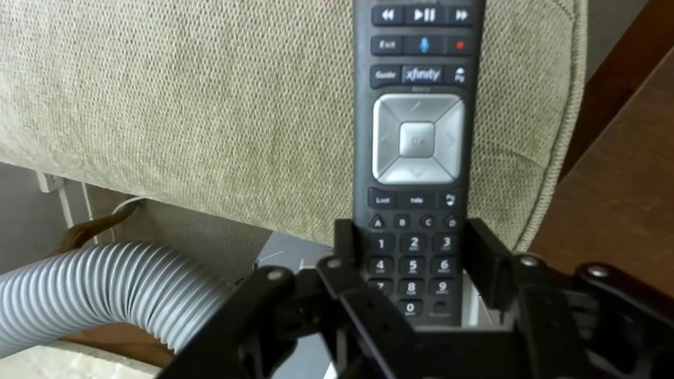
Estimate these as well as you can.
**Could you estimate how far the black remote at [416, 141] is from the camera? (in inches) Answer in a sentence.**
Looking through the camera, the black remote at [416, 141] is about 6.0 in away.

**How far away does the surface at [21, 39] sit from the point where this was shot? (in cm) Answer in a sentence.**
From where the picture was taken, the surface at [21, 39] is about 26.9 cm away.

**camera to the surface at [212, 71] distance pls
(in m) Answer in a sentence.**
The estimated depth of the surface at [212, 71] from the camera is 0.249 m.

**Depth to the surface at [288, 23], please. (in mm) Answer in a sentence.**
The surface at [288, 23] is at a depth of 236 mm.

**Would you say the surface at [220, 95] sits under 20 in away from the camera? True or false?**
true

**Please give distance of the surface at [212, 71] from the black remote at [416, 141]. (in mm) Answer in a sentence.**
The surface at [212, 71] and the black remote at [416, 141] are 159 mm apart.

